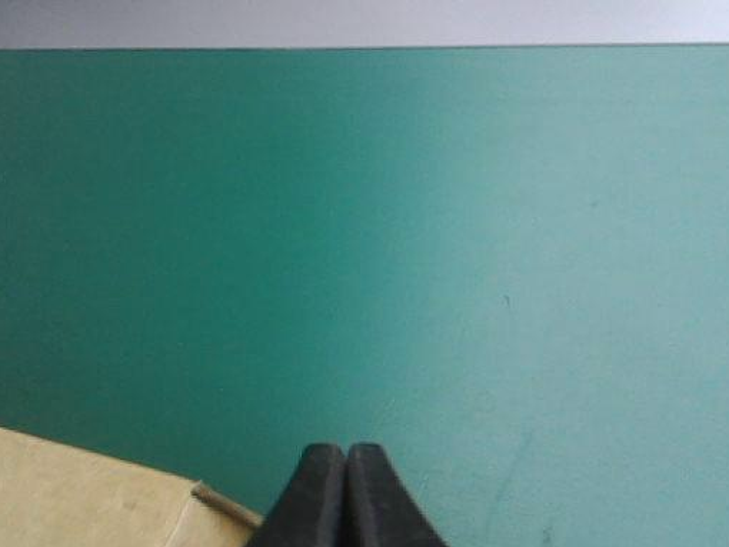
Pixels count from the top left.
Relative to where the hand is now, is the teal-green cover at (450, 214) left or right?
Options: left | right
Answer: right
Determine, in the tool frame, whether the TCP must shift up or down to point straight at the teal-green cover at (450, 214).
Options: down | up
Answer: down
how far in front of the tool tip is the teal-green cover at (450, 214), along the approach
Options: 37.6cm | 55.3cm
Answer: 37.6cm
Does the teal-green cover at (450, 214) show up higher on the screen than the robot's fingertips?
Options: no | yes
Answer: yes
